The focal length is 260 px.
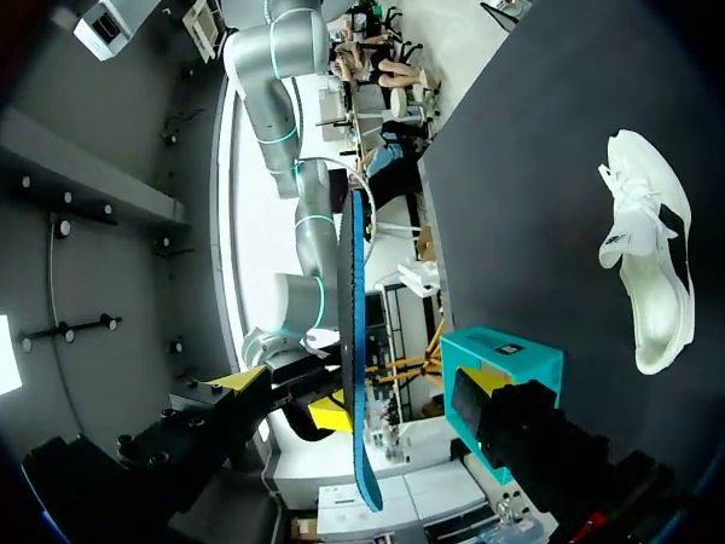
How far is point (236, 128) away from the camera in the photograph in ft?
10.050

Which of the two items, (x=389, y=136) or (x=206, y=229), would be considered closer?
(x=389, y=136)

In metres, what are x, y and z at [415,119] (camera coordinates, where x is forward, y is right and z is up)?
(2.351, 0.561, 1.643)

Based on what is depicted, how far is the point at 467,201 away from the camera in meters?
0.700

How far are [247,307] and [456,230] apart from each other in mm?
2953

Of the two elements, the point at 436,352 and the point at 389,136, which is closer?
the point at 389,136

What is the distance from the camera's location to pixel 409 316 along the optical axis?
3199mm

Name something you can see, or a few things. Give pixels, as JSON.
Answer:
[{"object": "insole", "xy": [358, 365]}, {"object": "shoe", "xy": [645, 270]}]

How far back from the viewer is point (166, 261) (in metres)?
2.495

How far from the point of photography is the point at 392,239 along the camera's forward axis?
126.50 inches

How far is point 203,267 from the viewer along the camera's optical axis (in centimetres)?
269.4

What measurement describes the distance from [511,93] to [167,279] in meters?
3.472

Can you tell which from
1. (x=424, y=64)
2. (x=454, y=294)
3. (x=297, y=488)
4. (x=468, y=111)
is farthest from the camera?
(x=297, y=488)

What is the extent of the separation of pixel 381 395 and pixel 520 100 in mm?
2993

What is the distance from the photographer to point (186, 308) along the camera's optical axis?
2622 mm

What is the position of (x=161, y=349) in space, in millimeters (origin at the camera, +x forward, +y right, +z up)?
(2114, -2266, -869)

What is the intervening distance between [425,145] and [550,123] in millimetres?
2388

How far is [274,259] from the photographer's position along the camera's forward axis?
3087 mm
